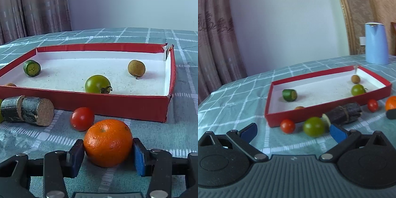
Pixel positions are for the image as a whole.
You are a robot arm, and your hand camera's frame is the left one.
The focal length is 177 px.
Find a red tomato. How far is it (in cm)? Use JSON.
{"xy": [81, 119], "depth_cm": 19.0}
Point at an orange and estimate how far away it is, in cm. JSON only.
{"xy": [108, 142], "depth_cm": 12.3}
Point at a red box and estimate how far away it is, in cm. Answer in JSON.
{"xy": [116, 103], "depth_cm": 19.6}
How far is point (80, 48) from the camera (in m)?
0.381
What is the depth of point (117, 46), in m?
0.355
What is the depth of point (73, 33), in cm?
67.6
